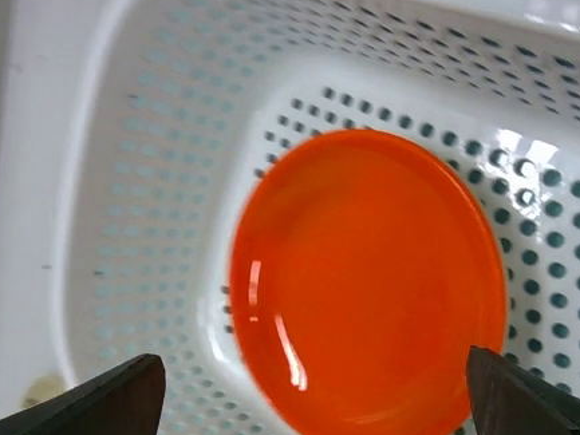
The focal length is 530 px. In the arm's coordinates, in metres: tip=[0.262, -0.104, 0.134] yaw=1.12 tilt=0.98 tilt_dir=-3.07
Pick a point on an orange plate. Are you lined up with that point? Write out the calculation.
Orange plate: pixel (367, 273)
Where the gripper would land if lowered vertically: (451, 326)
Gap right in the image ≈ -0.043 m
Gap up in the image ≈ 0.022 m
Image right, in the arm's axes = (cos(yaw), sin(yaw)) = (cos(1.12), sin(1.12)) = (0.436, 0.900)
Image up, in the arm's axes = (-sin(yaw), cos(yaw)) = (-0.900, 0.436)
Move = gap right × image right + gap up × image up = -0.043 × (0.436, 0.900) + 0.022 × (-0.900, 0.436) = (-0.039, -0.029) m
Target = tip + move = (0.262, -0.104) + (-0.039, -0.029) = (0.223, -0.133) m
Distance to move = √((-0.039)² + (-0.029)²) = 0.049 m
Lined up (within 0.02 m)? 0.049 ≥ 0.02, so no
